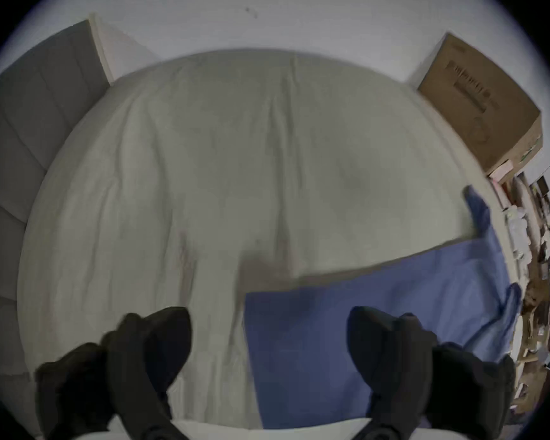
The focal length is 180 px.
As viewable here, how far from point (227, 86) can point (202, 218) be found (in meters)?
0.27

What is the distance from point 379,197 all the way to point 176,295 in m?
0.23

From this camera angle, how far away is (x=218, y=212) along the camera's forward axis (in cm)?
16.2

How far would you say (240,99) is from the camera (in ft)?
0.82

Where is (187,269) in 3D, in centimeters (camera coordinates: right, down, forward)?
(-7.3, 4.1, 13.6)

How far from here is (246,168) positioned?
0.19m

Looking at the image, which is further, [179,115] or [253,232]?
[179,115]

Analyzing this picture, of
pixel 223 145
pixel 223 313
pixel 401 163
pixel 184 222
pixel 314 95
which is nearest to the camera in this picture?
pixel 223 313

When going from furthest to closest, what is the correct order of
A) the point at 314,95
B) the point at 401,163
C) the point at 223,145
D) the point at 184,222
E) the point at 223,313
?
the point at 314,95
the point at 401,163
the point at 223,145
the point at 184,222
the point at 223,313

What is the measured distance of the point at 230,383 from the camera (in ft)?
0.33

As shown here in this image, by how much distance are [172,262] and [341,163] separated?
0.696ft

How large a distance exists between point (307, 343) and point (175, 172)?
212 millimetres

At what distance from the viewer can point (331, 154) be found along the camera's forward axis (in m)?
0.21

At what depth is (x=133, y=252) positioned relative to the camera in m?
0.14

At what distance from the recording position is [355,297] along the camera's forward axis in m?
0.14

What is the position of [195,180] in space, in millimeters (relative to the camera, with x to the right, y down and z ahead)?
(-83, -42, 174)

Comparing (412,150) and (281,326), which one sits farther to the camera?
(412,150)

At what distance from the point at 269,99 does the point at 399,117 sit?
0.30 meters

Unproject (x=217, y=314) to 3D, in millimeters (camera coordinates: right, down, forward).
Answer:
(-45, 74, 124)

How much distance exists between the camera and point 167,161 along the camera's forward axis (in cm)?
18.3

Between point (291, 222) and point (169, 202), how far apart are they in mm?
122

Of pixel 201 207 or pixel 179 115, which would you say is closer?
pixel 201 207

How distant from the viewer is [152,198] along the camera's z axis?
0.16 m
